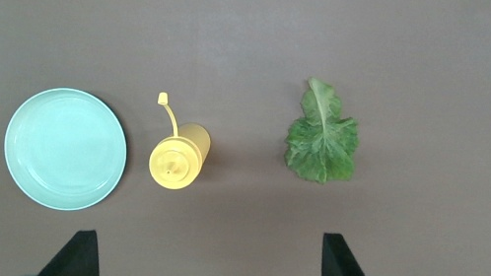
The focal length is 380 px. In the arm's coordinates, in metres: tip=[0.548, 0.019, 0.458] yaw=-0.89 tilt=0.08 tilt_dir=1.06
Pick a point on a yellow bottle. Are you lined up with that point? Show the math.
Yellow bottle: pixel (175, 161)
Going straight down, the gripper lands at: (238, 128)
Error right in the picture ~ -0.069 m
Error up in the picture ~ -0.019 m
Picture right, in the arm's axes = (cos(yaw), sin(yaw)) = (cos(-0.89), sin(-0.89)) = (0.629, -0.777)
Picture up, in the arm's axes = (-sin(yaw), cos(yaw)) = (0.777, 0.629)
Move = error right * picture right + error up * picture up = -0.069 * (0.629, -0.777) + (-0.019) * (0.777, 0.629) = (-0.058, 0.042) m
Goal = tip + move = (0.548, 0.019) + (-0.058, 0.042) = (0.490, 0.061) m
Length of the move = sqrt((-0.058)**2 + 0.042**2) = 0.072 m
Lined up (within 0.02 m)? 0.072 >= 0.02, so no
